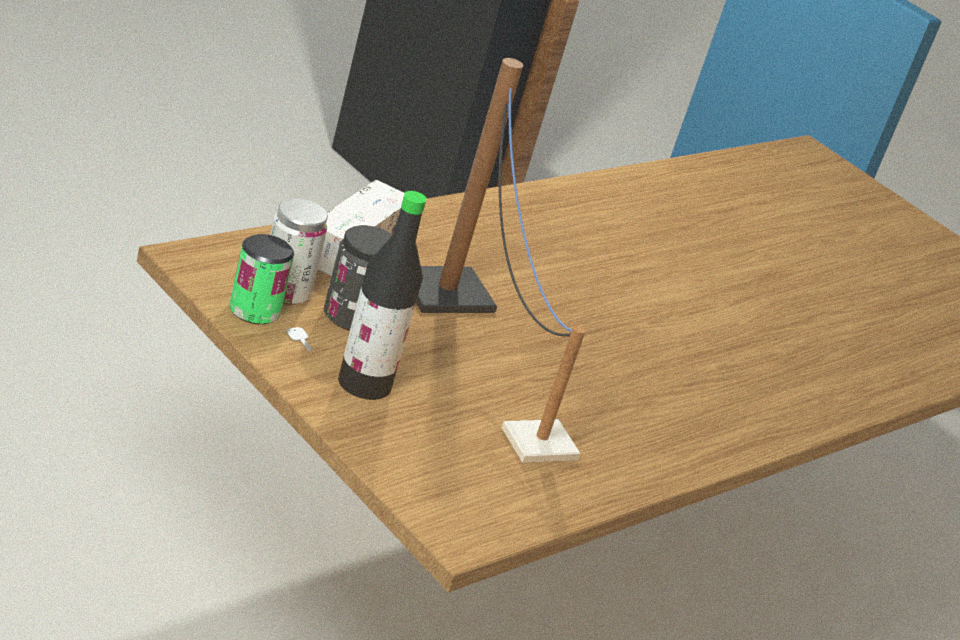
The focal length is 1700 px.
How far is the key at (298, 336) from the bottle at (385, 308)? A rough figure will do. About 0.2 meters.
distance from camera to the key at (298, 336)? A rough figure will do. About 2.4 meters.
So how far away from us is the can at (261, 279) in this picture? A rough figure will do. About 2.4 meters.
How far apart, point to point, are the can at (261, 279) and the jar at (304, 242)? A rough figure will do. About 0.1 meters.
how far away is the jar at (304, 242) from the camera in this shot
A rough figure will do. About 2.4 meters.
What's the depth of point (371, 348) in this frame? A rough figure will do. About 2.3 meters.
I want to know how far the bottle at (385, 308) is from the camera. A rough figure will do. About 2.2 meters.
